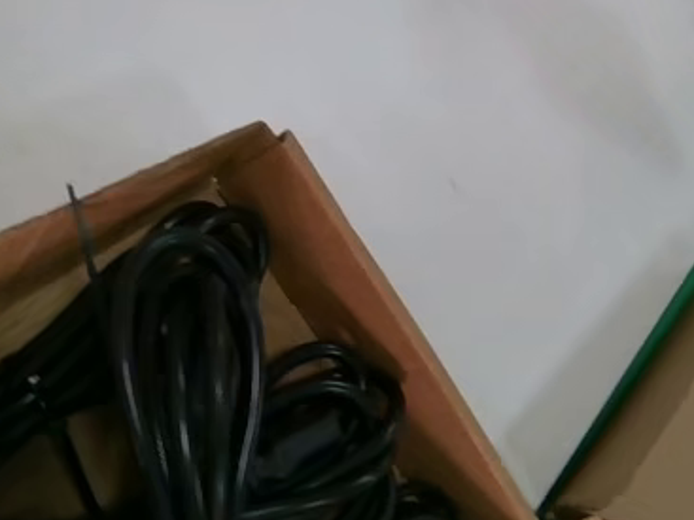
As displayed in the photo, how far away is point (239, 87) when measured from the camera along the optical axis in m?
0.320

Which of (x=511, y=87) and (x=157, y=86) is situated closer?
(x=157, y=86)

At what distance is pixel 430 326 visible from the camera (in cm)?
35.3

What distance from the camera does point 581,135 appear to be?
456 mm

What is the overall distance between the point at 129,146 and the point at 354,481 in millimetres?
151

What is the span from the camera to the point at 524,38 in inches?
17.56

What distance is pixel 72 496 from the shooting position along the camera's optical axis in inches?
9.46

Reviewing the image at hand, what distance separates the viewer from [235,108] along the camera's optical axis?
1.037 ft

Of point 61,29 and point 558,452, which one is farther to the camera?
point 558,452

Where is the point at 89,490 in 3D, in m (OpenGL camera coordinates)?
(-0.087, -0.079, -0.244)

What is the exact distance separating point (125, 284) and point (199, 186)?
8.1cm

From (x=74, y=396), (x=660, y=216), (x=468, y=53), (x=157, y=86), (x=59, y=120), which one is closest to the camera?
(x=74, y=396)

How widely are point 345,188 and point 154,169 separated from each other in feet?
0.413

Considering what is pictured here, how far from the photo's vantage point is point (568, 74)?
46.3cm

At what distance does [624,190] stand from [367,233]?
203 mm

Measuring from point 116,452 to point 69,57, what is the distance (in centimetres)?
15.0

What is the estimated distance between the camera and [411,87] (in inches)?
15.04

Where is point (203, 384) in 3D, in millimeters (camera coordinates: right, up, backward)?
(-43, -37, -217)

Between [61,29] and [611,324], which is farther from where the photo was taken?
[611,324]

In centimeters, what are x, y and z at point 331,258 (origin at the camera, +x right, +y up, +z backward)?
(-0.6, 0.1, -27.1)

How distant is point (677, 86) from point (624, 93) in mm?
65

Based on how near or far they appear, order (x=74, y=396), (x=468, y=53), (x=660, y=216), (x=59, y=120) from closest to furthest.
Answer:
(x=74, y=396)
(x=59, y=120)
(x=468, y=53)
(x=660, y=216)

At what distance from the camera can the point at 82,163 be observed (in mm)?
269
